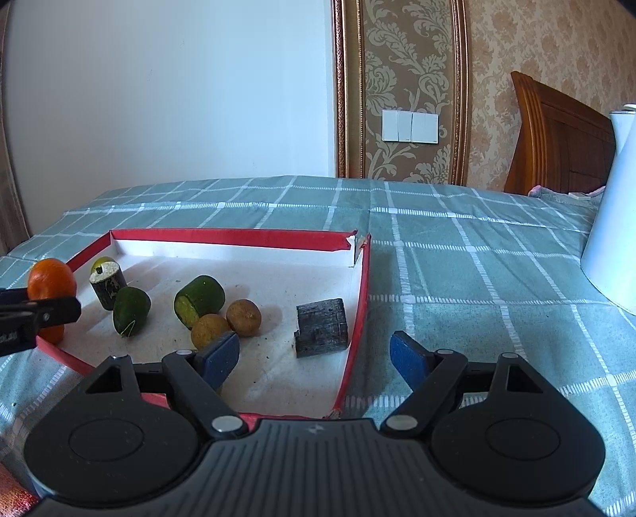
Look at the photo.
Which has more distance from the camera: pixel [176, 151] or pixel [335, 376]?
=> pixel [176, 151]
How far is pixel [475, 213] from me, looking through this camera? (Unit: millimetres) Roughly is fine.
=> 407 millimeters
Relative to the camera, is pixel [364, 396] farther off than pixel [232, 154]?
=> nope
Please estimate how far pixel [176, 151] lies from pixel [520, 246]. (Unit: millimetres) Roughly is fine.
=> 872 millimeters
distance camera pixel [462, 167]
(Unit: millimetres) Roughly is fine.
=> 796 millimeters
